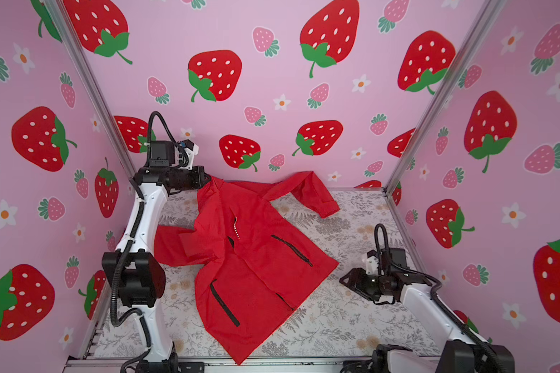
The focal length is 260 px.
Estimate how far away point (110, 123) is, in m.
0.969
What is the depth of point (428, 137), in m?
1.013
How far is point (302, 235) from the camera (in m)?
1.045
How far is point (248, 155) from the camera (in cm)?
113.0
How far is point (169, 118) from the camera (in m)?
0.992
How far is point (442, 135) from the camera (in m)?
0.930
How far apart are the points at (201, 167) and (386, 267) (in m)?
0.584
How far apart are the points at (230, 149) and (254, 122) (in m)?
0.156
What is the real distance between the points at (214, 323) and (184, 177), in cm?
47.5
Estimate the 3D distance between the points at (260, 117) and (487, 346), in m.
0.890
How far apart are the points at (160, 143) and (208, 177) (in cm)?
21.4
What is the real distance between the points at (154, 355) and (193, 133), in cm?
78.5
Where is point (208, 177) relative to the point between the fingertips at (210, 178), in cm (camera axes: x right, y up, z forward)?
-0.4, 0.0, -1.5
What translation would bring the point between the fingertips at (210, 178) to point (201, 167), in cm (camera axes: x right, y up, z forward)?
-1.2, 1.6, -10.1
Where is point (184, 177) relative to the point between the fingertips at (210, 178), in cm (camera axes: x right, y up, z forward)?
-5.5, -1.4, -12.2
